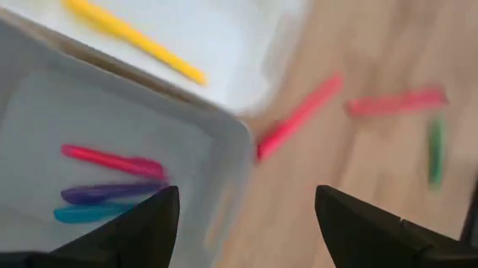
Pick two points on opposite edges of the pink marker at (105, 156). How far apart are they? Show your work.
Actual size: about 8.8 cm
Edge pixels: (62, 145), (164, 173)
Size in pixels = sqrt((164 - 62)^2 + (173 - 145)^2) = 106 px
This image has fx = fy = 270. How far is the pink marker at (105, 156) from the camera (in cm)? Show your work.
Depth = focal length * actual size / size in pixels = 270 * 8.8 / 106 = 22.4 cm
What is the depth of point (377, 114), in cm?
31.4
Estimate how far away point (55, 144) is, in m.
0.23
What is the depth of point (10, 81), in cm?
21.7
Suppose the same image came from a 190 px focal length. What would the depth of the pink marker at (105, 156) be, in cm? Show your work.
Depth = focal length * actual size / size in pixels = 190 * 8.8 / 106 = 15.8 cm
